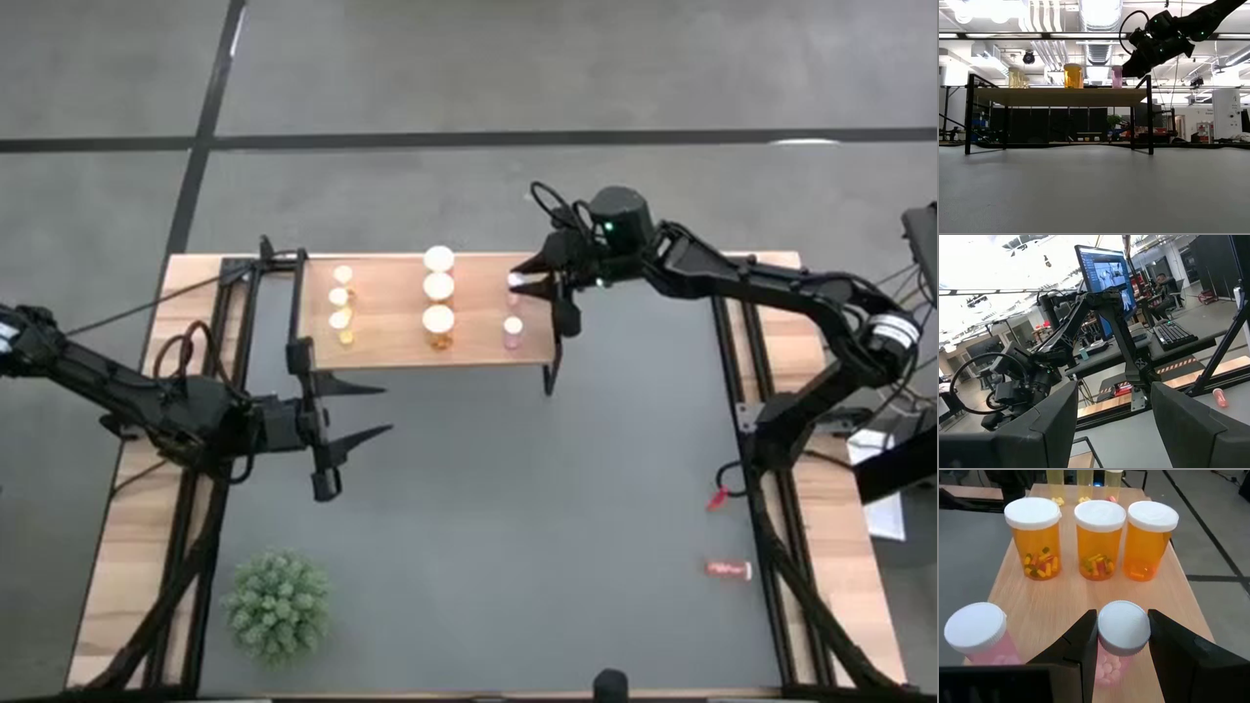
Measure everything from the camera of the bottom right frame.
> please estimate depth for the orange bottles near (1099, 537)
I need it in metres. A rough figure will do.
About 0.18 metres from the camera.
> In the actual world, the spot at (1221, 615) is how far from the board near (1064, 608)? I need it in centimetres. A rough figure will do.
Roughly 143 centimetres.
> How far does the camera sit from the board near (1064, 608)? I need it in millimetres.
Around 195 millimetres.
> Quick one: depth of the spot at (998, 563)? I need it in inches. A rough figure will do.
18 inches, roughly.
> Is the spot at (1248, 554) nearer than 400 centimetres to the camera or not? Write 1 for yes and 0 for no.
1
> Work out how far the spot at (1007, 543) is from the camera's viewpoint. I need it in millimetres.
Its depth is about 504 millimetres.
